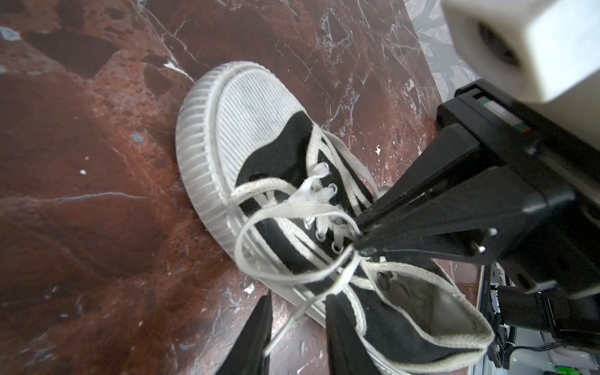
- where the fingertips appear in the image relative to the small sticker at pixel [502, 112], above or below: below
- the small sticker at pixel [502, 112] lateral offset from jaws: right: 10.5 cm
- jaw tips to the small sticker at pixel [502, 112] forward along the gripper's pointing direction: 4.9 cm
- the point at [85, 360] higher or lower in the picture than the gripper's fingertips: lower
